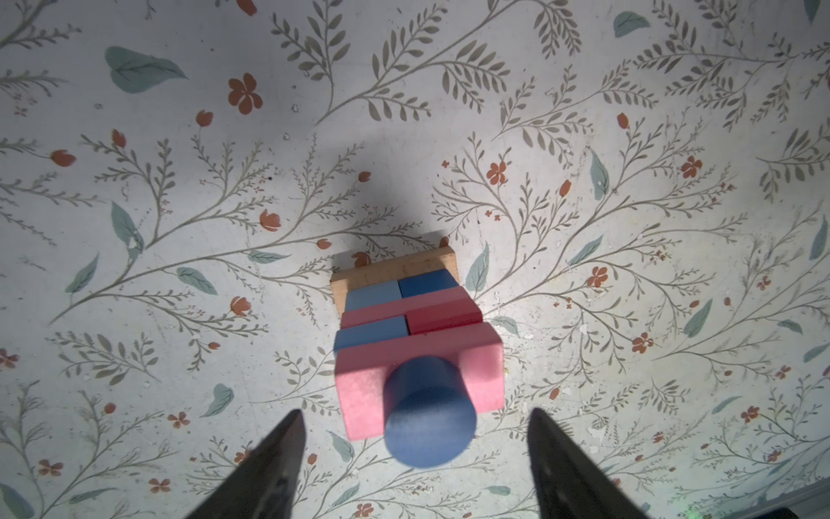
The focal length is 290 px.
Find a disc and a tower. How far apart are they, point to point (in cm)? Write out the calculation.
Disc: pixel (429, 418), depth ≈ 9.1 cm
Tower: pixel (422, 346), depth ≈ 10.8 cm
Gap in the image plane ≈ 1.6 cm
Depth gap = 10.8 − 9.1 = 1.7 cm
Straight-line distance = √(gap in the image plane² + depth gap²) = √(1.6² + 1.7²) = 2.3 cm
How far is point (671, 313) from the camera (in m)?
0.231
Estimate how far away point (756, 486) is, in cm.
31.5
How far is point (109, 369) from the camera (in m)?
0.175
